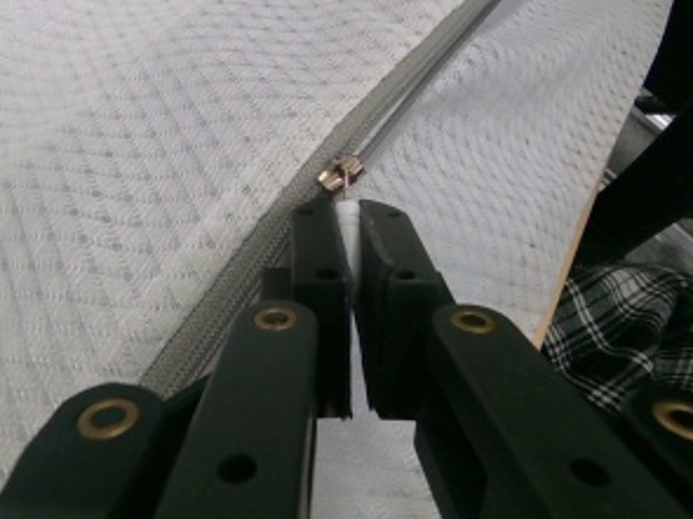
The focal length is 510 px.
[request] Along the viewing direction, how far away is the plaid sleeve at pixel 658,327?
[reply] ~0.298 m.
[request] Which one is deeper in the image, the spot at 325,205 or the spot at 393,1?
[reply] The spot at 393,1.
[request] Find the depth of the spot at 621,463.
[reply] ~0.053 m.
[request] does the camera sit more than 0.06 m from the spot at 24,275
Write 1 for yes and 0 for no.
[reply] 1
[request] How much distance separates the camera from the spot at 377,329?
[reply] ~0.087 m.
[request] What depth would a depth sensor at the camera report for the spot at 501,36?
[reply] ~0.188 m.
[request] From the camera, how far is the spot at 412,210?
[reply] ~0.155 m.
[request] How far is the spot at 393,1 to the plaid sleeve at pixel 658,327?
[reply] ~0.237 m.
